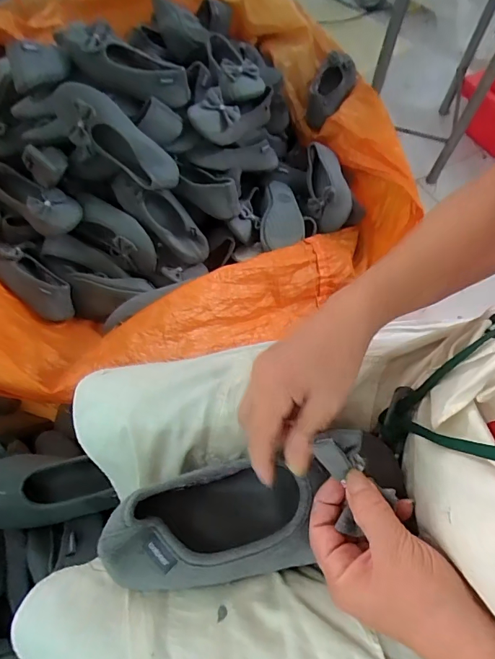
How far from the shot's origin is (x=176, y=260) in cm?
87.5

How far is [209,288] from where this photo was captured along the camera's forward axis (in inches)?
28.40

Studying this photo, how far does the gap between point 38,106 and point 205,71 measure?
36.4cm

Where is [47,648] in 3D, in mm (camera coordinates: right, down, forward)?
(-151, 242, 308)

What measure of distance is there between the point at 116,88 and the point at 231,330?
55.2 cm

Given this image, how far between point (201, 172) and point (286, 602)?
2.737 feet

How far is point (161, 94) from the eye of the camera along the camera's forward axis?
816 mm

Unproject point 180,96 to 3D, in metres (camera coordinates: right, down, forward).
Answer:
(-0.137, -0.472, 0.825)

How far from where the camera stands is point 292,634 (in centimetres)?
30.0

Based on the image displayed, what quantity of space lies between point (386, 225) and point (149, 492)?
87.7cm

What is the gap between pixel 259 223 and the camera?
918 millimetres

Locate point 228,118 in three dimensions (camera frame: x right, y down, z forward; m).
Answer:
(-0.040, -0.441, 0.849)

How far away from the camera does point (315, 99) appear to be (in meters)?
1.042

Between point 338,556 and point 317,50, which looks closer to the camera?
point 338,556

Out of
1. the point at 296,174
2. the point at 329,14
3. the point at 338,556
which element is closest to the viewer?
the point at 338,556

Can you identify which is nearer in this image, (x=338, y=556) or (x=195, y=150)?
(x=338, y=556)

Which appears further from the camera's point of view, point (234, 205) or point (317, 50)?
point (317, 50)

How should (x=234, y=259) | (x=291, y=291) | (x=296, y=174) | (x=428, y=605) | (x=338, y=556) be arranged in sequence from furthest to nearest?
(x=296, y=174), (x=234, y=259), (x=291, y=291), (x=338, y=556), (x=428, y=605)

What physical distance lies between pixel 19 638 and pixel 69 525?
0.873ft

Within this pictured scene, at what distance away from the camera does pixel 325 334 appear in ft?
1.022

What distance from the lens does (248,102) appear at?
0.888 metres

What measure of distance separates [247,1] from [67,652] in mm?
1545

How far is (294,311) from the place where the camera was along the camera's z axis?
0.819m
